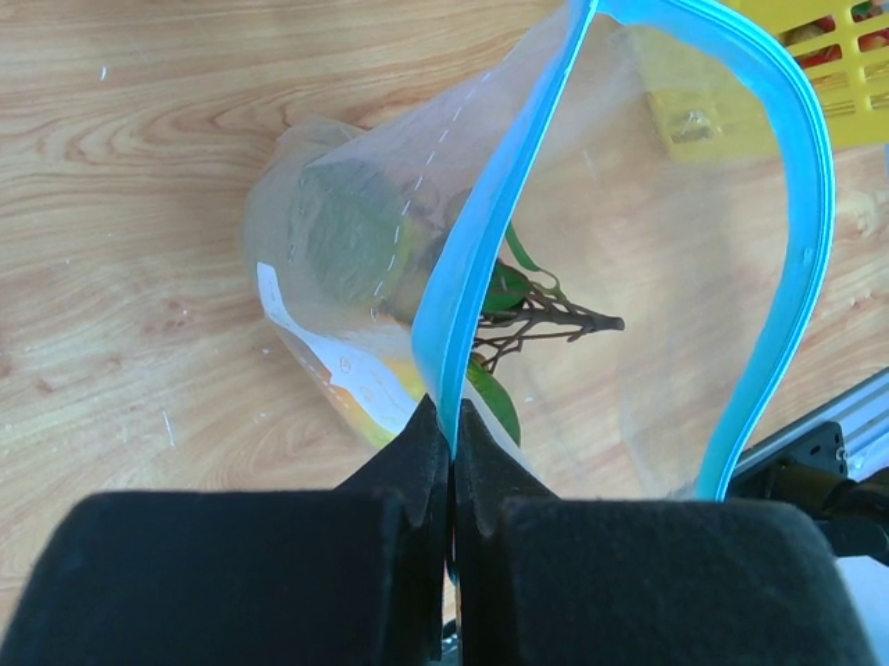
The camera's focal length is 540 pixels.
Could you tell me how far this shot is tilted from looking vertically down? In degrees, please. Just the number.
23
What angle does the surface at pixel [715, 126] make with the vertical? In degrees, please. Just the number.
7
